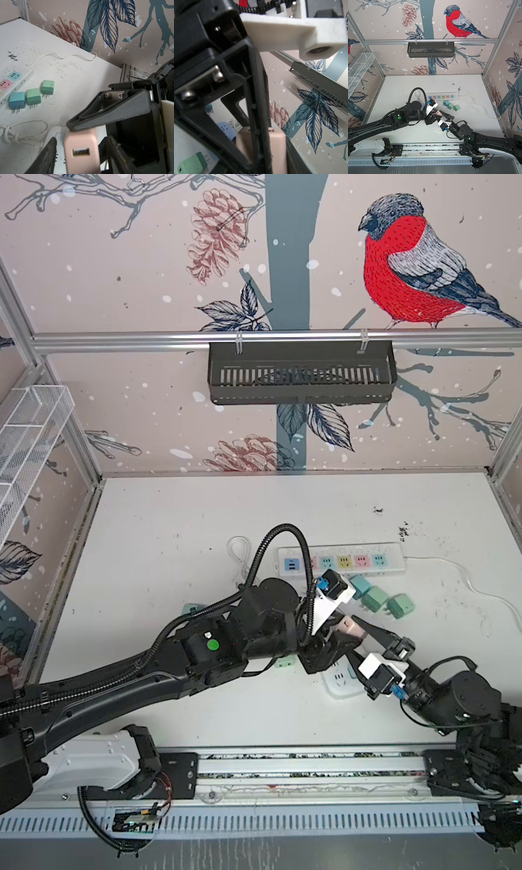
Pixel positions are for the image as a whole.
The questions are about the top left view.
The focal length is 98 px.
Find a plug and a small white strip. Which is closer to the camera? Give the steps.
Plug: at (81, 152), depth: about 7.0 cm
Small white strip: at (55, 132), depth: about 27.1 cm
Depths: 7.0 < 27.1
Answer: plug
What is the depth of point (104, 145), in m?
0.125
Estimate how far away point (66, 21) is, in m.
0.577
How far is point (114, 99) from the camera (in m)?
0.119
